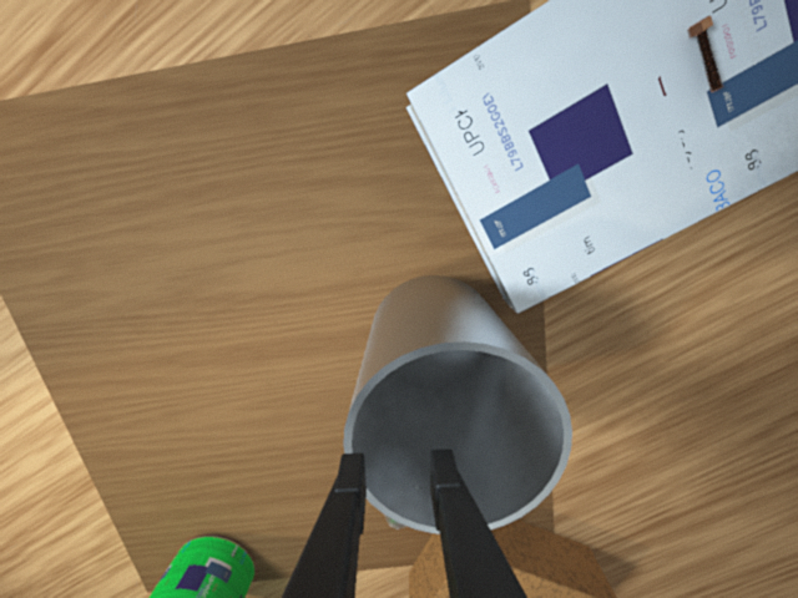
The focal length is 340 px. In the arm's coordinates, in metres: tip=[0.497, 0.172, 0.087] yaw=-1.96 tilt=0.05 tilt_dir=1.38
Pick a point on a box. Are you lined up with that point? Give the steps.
Box: at (530, 560)
Spot straight below the gripper: (401, 337)
Offset right in the image ~ 0.088 m
Offset up in the image ~ -0.162 m
Image right, in the arm's axes = (cos(yaw), sin(yaw)) = (cos(-1.96), sin(-1.96)) = (-0.379, -0.925)
Image up, in the arm's axes = (-sin(yaw), cos(yaw)) = (0.925, -0.379)
Move = offset right * image right + offset up * image up = 0.088 * (-0.379, -0.925) + (-0.162) * (0.925, -0.379) = (-0.183, -0.020) m
Target = tip + move = (0.497, 0.172) + (-0.183, -0.020) = (0.314, 0.152) m
Length of the move = sqrt((-0.183)**2 + (-0.020)**2) = 0.184 m
Lined up (within 0.02 m)? 0.184 >= 0.02, so no
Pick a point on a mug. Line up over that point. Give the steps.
Mug: at (453, 406)
Spot straight below the gripper: (401, 337)
Offset right in the image ~ 0.032 m
Offset up in the image ~ -0.038 m
Image right, in the arm's axes = (cos(yaw), sin(yaw)) = (cos(-1.96), sin(-1.96)) = (-0.379, -0.925)
Image up, in the arm's axes = (-sin(yaw), cos(yaw)) = (0.925, -0.379)
Move = offset right * image right + offset up * image up = 0.032 * (-0.379, -0.925) + (-0.038) * (0.925, -0.379) = (-0.047, -0.015) m
Target = tip + move = (0.497, 0.172) + (-0.047, -0.015) = (0.450, 0.157) m
Length of the move = sqrt((-0.047)**2 + (-0.015)**2) = 0.049 m
Lined up to begin with (within 0.02 m)? 0.049 >= 0.02, so no
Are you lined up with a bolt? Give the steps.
Bolt: at (707, 51)
Spot straight below the gripper: (401, 337)
Offset right in the image ~ 0.148 m
Offset up in the image ~ 0.150 m
Image right, in the arm's axes = (cos(yaw), sin(yaw)) = (cos(-1.96), sin(-1.96)) = (-0.379, -0.925)
Image up, in the arm's axes = (-sin(yaw), cos(yaw)) = (0.925, -0.379)
Move = offset right * image right + offset up * image up = 0.148 * (-0.379, -0.925) + 0.150 * (0.925, -0.379) = (0.083, -0.194) m
Target = tip + move = (0.497, 0.172) + (0.083, -0.194) = (0.580, -0.022) m
Length of the move = sqrt(0.083**2 + (-0.194)**2) = 0.211 m
Lined up (within 0.02 m)? 0.211 >= 0.02, so no
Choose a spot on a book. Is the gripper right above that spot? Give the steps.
Book: at (609, 130)
Spot straight below the gripper: (401, 337)
Offset right in the image ~ 0.110 m
Offset up in the image ~ 0.120 m
Image right, in the arm's axes = (cos(yaw), sin(yaw)) = (cos(-1.96), sin(-1.96)) = (-0.379, -0.925)
Image up, in the arm's axes = (-sin(yaw), cos(yaw)) = (0.925, -0.379)
Move = offset right * image right + offset up * image up = 0.110 * (-0.379, -0.925) + 0.120 * (0.925, -0.379) = (0.069, -0.147) m
Target = tip + move = (0.497, 0.172) + (0.069, -0.147) = (0.566, 0.025) m
Length of the move = sqrt(0.069**2 + (-0.147)**2) = 0.162 m
Lined up (within 0.02 m)? 0.162 >= 0.02, so no
